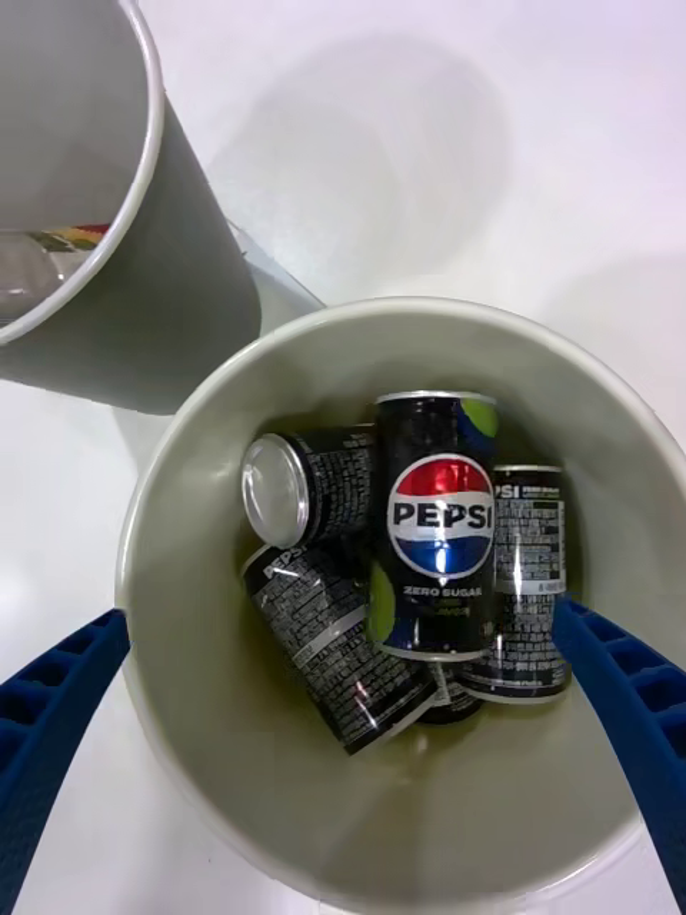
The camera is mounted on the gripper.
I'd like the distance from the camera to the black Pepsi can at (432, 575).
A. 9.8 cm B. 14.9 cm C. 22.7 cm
C. 22.7 cm
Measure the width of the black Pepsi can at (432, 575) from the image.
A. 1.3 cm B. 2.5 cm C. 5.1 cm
C. 5.1 cm
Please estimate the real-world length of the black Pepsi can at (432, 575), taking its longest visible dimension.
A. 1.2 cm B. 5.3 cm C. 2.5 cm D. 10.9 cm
D. 10.9 cm
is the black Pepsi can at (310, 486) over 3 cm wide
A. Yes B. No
A. Yes
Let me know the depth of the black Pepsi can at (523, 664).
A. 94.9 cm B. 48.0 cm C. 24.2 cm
C. 24.2 cm
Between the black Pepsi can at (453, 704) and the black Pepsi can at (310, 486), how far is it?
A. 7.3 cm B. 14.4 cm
B. 14.4 cm
